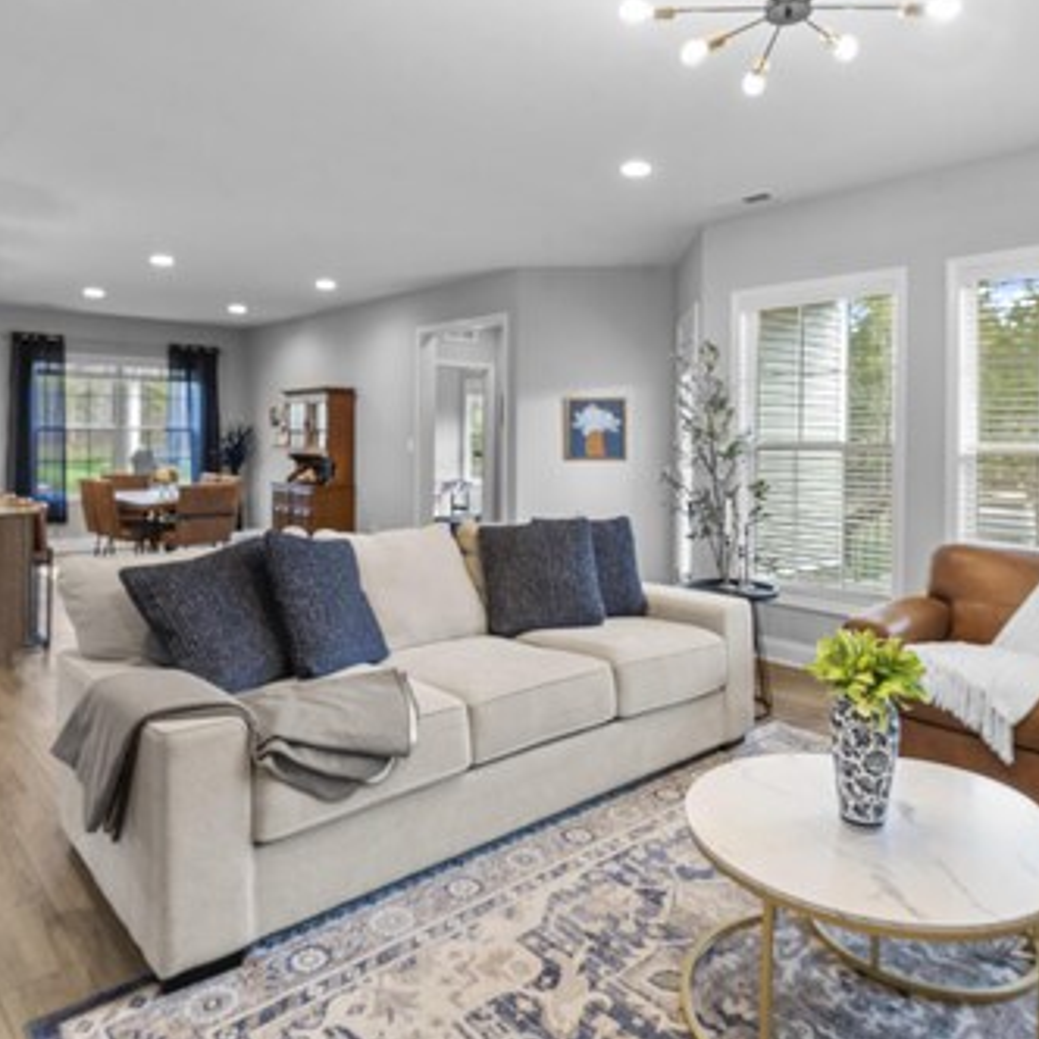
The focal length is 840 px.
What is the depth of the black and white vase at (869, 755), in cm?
191.4
